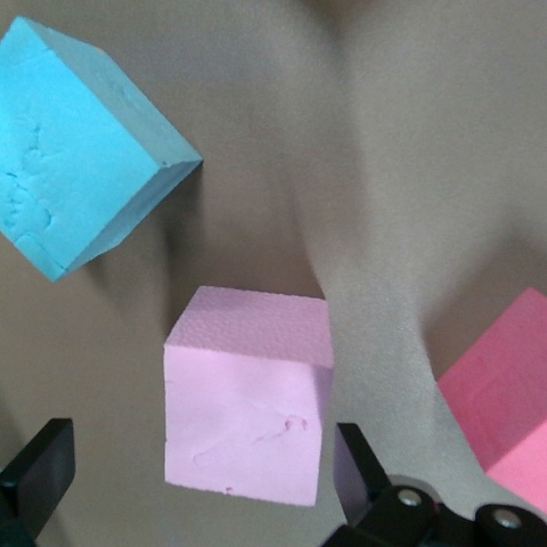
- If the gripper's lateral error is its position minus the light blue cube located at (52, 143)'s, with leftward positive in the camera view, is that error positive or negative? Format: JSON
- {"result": "negative"}
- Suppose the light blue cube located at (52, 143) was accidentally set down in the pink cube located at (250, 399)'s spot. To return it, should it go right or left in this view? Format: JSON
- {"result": "left"}
